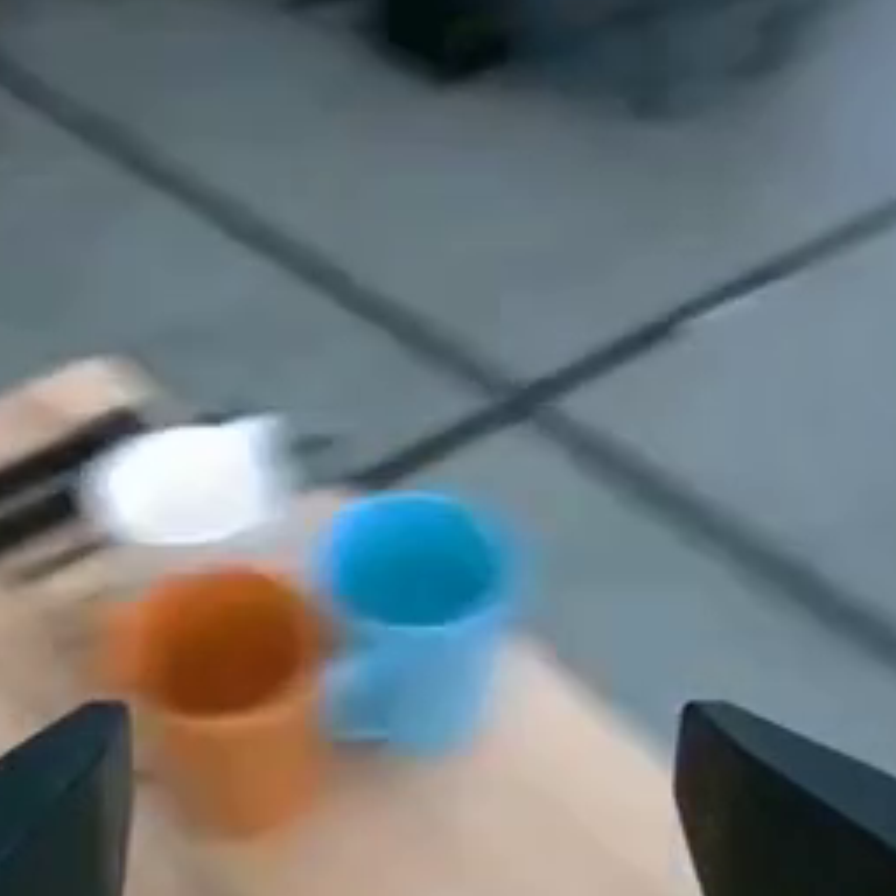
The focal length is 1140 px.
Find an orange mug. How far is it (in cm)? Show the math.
Location: (218, 635)
Endpoints: (217, 568), (217, 831)
Size in the image = 831 - 568 = 263 px
Physical size: about 11.2 cm
Depth = focal length * physical size / size in the image = 1140 * 11.2 / 263 = 48.5 cm
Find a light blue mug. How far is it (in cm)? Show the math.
Location: (414, 572)
Endpoints: (414, 495), (414, 754)
Size in the image = 754 - 495 = 259 px
Physical size: about 11.8 cm
Depth = focal length * physical size / size in the image = 1140 * 11.8 / 259 = 51.9 cm
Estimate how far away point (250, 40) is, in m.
3.952
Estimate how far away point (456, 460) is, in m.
2.261
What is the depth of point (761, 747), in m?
0.093
